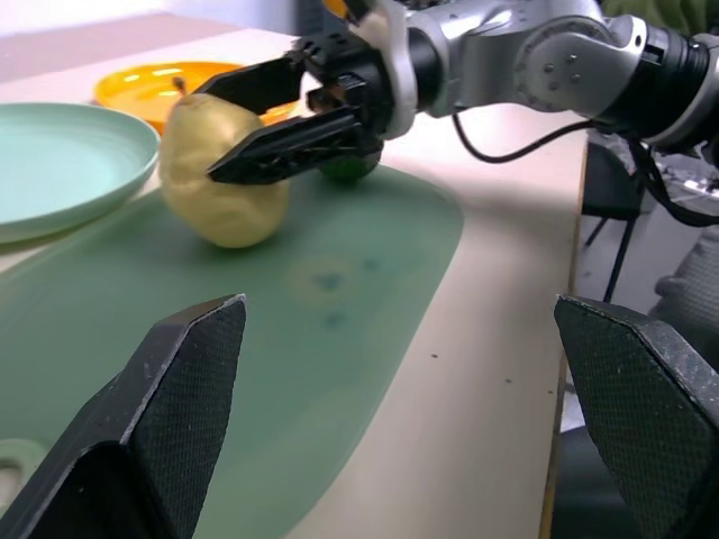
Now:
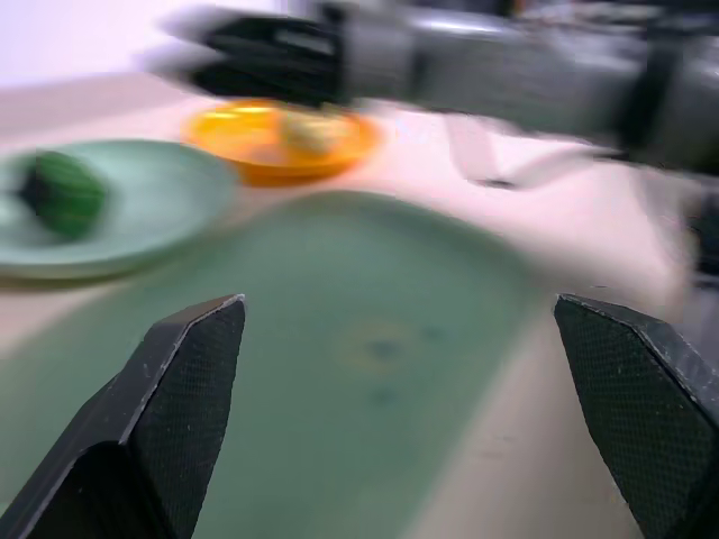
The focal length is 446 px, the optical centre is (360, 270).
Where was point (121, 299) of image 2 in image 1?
[57, 261]
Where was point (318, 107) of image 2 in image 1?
moved
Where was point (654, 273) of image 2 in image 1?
[560, 201]
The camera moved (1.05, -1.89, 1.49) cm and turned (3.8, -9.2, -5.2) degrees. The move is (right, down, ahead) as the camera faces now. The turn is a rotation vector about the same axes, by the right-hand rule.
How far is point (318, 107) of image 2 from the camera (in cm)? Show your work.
Match in image 1: it moved, so can't triangulate
Estimated depth: about 27.1 cm
